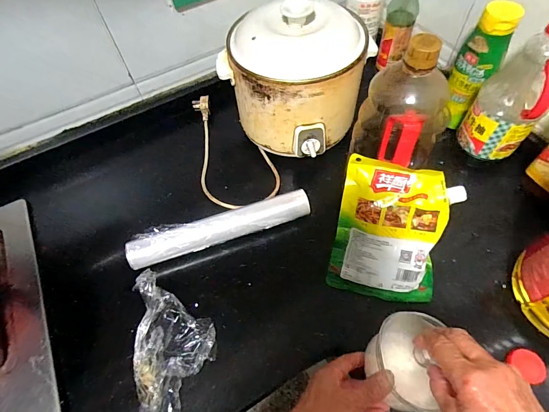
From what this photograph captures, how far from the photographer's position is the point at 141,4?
22.32 inches

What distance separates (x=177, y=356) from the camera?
46.5cm

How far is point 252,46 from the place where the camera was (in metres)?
0.50

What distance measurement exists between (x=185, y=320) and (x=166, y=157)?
15.97 inches

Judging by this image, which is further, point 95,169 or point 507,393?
point 95,169

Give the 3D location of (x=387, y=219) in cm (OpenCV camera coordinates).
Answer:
(15.5, 1.8, 45.2)

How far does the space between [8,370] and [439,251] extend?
665 millimetres

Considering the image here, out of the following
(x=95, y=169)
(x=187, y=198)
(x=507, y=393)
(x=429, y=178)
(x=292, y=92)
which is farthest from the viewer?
(x=187, y=198)

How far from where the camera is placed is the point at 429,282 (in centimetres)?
48.1

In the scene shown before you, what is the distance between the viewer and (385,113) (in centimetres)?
39.9

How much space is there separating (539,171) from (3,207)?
0.97 meters

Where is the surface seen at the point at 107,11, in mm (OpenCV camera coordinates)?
(-278, -323, 536)

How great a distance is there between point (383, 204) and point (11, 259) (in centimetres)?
59.3

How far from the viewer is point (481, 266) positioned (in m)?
0.51

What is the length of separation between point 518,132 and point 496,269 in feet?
0.72

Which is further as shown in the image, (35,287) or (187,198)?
(187,198)

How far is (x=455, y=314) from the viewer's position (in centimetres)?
48.4

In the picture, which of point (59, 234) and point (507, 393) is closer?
point (507, 393)

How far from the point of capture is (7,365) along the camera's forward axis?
0.47m

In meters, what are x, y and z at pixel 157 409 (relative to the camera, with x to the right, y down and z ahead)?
(-0.152, 0.263, 0.427)

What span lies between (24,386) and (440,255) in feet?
2.09

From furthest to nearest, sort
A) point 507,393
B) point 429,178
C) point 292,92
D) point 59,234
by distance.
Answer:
point 59,234 → point 292,92 → point 429,178 → point 507,393

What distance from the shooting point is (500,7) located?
483mm
